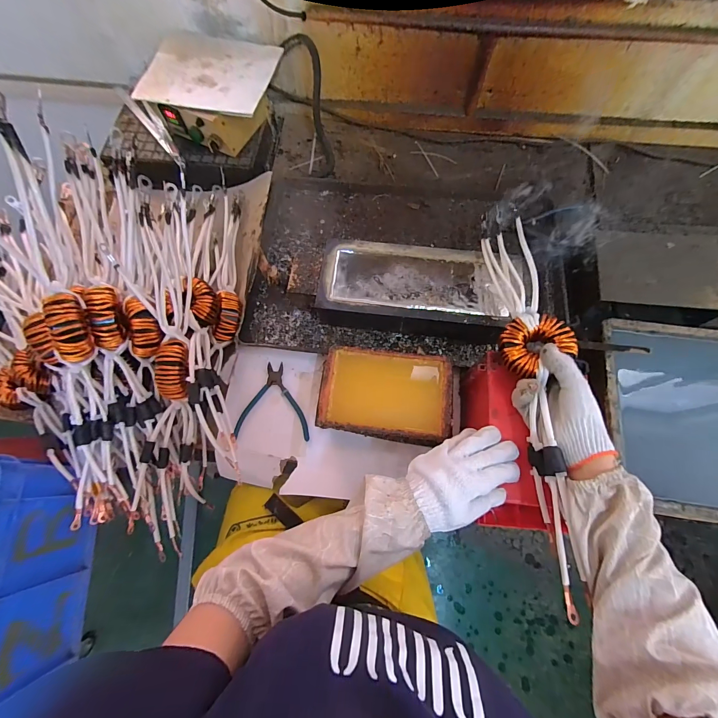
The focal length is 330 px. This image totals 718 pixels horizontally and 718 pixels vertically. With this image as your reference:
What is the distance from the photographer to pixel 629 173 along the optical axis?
29.42 inches

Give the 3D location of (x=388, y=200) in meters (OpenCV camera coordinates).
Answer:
(0.064, -0.342, 0.715)

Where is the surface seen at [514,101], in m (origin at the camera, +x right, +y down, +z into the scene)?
(0.344, -0.571, 0.736)

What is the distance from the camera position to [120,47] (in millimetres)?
733

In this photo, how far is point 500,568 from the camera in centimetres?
117.5

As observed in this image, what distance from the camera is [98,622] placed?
1103mm

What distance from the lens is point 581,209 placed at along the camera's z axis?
20.43 inches

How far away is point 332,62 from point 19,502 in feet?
3.172

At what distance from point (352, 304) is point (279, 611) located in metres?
0.411

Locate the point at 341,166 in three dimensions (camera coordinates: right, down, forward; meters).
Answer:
(-0.040, -0.444, 0.764)

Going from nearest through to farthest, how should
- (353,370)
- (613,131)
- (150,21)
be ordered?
1. (353,370)
2. (150,21)
3. (613,131)

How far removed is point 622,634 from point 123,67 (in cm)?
130.1

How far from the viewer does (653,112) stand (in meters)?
0.722

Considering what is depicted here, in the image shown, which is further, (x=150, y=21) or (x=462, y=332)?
(x=150, y=21)

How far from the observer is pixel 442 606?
1139 millimetres

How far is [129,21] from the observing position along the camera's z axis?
2.226 feet

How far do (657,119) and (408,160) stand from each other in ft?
1.802

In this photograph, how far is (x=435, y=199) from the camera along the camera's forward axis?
0.714 m

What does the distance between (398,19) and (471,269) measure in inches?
19.65

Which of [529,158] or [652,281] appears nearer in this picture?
[652,281]

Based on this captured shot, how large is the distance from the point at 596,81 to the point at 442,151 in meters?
0.320

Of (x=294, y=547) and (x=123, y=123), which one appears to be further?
(x=123, y=123)

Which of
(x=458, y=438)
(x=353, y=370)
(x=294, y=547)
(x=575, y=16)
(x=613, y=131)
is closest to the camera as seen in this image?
(x=294, y=547)
